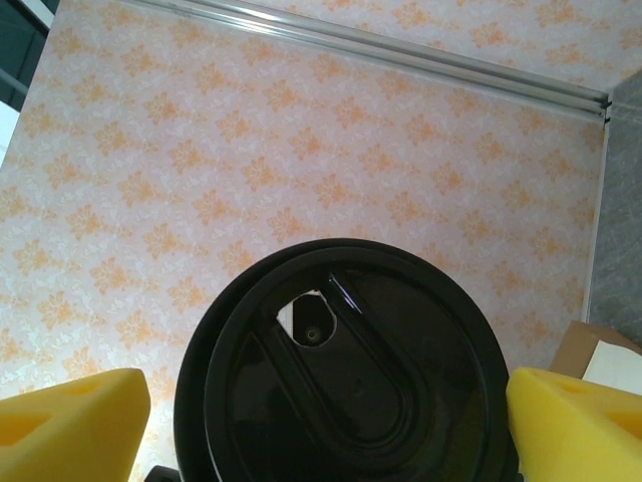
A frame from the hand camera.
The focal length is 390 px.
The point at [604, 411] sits 0.070 metres from the camera.
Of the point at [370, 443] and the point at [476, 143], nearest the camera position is the point at [370, 443].
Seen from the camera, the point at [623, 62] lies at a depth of 0.588 metres.
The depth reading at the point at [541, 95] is 0.668 metres.
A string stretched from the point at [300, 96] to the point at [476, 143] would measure 0.313 metres.
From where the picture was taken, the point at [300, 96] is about 0.664 metres away.
